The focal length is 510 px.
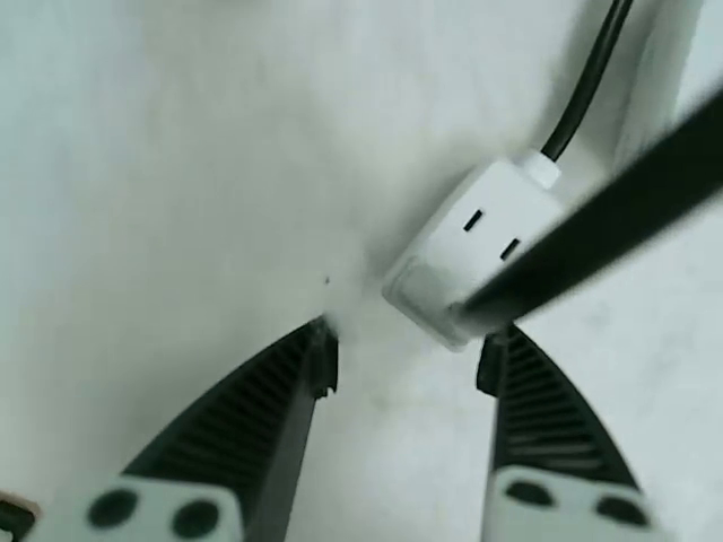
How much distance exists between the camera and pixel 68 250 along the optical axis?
180 millimetres

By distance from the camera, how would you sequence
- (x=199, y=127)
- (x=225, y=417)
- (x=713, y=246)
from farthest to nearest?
1. (x=199, y=127)
2. (x=713, y=246)
3. (x=225, y=417)

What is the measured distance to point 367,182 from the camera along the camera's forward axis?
16.2cm

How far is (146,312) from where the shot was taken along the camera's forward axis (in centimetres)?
17.7

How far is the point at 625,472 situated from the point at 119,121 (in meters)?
0.174

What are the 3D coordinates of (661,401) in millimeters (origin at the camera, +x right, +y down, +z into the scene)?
(89, 40, 150)

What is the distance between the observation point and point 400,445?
16.5 centimetres

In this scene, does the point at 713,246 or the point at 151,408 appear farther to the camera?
the point at 151,408

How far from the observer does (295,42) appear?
0.535ft

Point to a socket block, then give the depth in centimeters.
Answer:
(470, 254), 14.0 centimeters

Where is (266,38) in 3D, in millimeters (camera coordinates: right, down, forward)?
(-29, -72, 165)

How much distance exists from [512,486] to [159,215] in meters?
0.142

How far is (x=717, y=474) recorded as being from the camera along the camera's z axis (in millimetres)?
149

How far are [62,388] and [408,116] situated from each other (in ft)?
0.504

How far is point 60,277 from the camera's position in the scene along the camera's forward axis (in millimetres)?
182

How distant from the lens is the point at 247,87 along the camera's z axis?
0.167 m

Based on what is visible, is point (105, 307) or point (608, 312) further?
point (105, 307)
